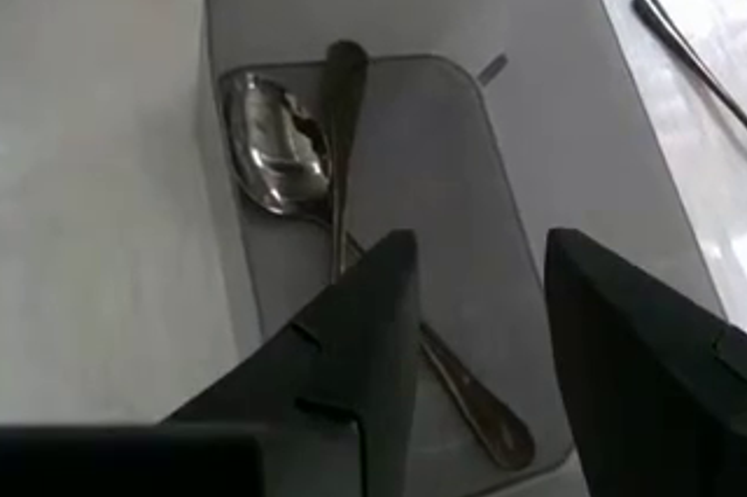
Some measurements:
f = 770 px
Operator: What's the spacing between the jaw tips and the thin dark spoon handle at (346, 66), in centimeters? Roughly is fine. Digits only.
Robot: 21
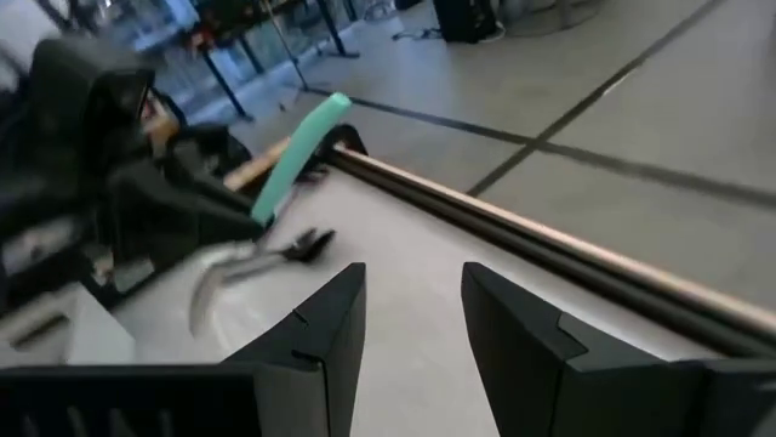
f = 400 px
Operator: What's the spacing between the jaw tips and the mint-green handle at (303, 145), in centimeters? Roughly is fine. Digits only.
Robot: 13
